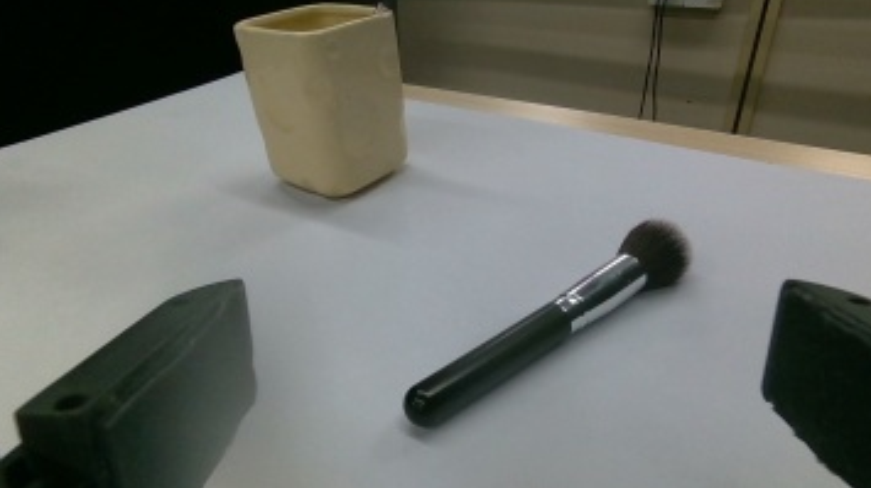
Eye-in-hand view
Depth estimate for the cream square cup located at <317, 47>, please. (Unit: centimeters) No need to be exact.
I'd estimate 30 centimeters.
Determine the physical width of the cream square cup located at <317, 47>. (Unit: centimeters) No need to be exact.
It measures about 10 centimeters.
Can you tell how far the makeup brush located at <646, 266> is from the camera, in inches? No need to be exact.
Estimated at 10 inches.
